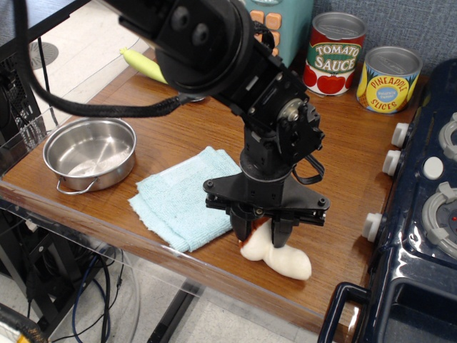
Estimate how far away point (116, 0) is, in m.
0.14
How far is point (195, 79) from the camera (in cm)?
18.6
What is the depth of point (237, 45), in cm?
18.0
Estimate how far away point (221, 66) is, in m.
0.18
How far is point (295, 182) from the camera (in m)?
0.35
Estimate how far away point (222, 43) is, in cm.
17.7
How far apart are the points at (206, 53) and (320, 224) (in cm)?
22.0
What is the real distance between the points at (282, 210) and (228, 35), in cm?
20.7
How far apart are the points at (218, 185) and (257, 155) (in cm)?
6.9
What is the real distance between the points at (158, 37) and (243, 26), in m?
0.04
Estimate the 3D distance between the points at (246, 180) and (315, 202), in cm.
6.1
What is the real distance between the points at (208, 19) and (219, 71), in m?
0.02
